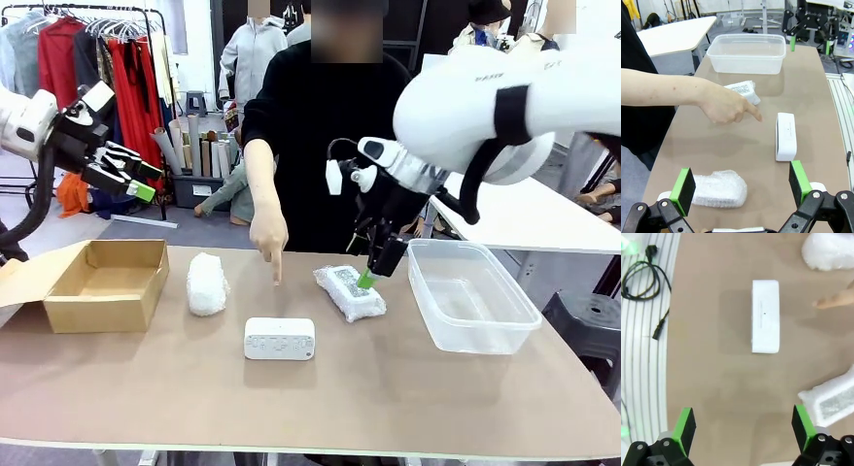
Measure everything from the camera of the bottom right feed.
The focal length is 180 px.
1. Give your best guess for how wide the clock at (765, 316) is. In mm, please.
49
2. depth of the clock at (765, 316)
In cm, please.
31.1
